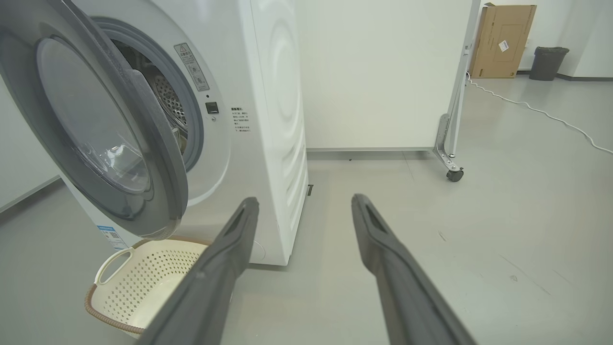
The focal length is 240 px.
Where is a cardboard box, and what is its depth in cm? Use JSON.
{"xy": [503, 40], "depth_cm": 217.0}
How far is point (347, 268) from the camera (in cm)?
66.0
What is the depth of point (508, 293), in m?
0.556
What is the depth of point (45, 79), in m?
0.462
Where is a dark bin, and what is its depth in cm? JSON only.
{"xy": [548, 63], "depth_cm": 231.0}
